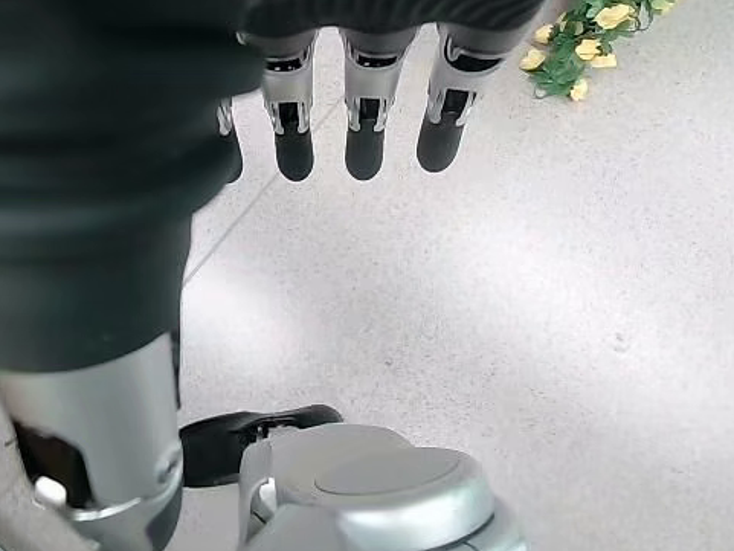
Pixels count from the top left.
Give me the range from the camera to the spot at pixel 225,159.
63mm.
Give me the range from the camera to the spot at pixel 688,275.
578mm.
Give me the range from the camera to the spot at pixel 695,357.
559mm.
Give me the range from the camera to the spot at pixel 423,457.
252mm.
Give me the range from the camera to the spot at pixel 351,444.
296mm.
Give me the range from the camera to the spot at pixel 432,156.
188mm.
